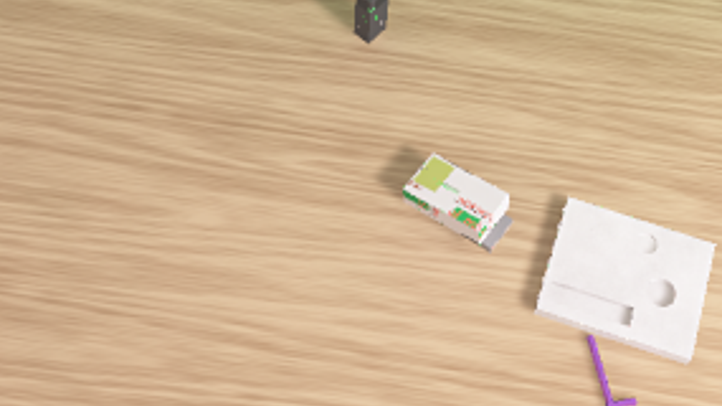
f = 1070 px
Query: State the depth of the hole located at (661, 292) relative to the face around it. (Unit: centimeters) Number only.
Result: 0.9
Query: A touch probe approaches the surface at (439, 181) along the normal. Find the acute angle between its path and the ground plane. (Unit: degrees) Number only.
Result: 81
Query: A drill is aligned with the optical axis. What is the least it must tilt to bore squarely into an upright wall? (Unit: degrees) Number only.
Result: 62
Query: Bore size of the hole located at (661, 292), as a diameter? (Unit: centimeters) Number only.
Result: 3.2
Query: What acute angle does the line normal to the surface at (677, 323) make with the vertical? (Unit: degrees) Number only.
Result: 0
